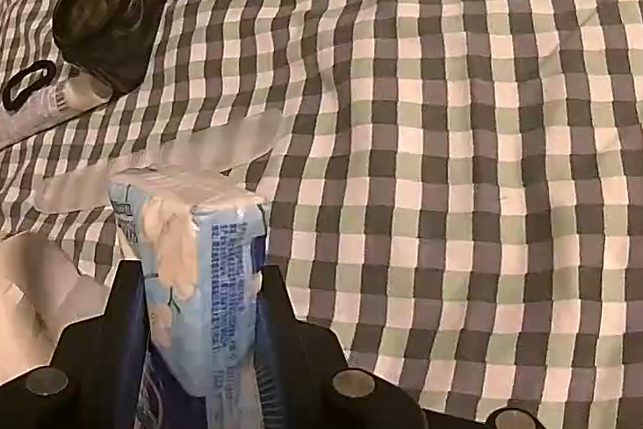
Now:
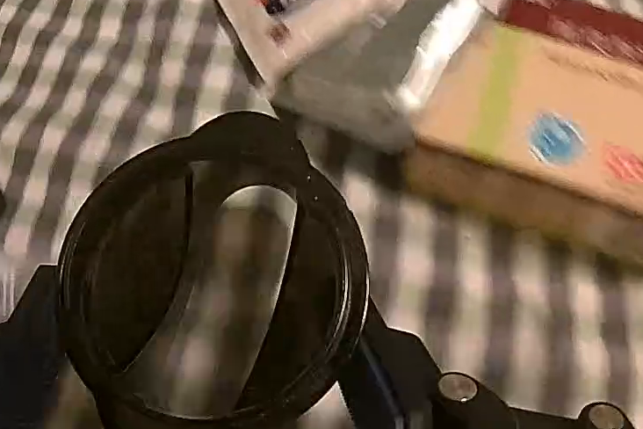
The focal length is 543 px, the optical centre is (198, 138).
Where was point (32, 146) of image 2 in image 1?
hidden
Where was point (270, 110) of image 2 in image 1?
out of view
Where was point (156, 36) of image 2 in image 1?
out of view
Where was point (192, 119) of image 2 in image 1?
out of view
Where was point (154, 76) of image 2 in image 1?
out of view
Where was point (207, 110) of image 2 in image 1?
out of view
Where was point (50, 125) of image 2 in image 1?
hidden
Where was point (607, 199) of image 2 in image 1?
out of view
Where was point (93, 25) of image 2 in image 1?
out of view
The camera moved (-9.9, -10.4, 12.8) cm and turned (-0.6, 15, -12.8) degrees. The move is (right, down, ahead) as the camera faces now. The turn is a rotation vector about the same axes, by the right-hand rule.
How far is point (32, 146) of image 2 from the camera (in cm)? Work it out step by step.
Match in image 1: hidden, so can't triangulate
Depth by eye ≈ 20.0 cm
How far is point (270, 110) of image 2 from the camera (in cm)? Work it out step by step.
Match in image 1: out of view, so can't triangulate
Depth by eye ≈ 18.6 cm
